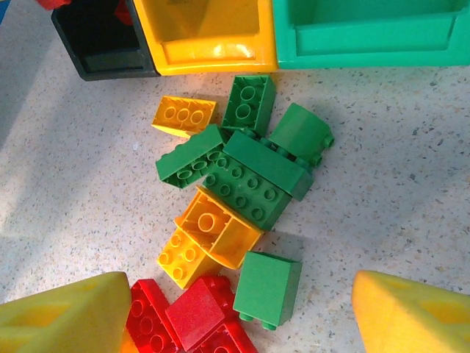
(1) in the image, relative to the yellow bin at pixel x=193, y=29, is the green smooth-topped brick at pixel x=268, y=283 left or right?
Solution: right
(2) Which side of the jaws is the red lego at pixel x=198, y=312 on in the picture, left or right?
Solution: left
(3) Will the fingertips stop short of the red lego at pixel x=198, y=312 if the gripper is pushed forward 3 in?
Solution: no
(4) In this photo, which way must the green smooth-topped brick at pixel x=268, y=283 travel vertically to reach the yellow bin at pixel x=193, y=29: up or down?
Solution: up
(5) vertically in the picture, does the red lego at pixel x=198, y=312 go down or up to reach the yellow bin at pixel x=193, y=29?
Solution: up
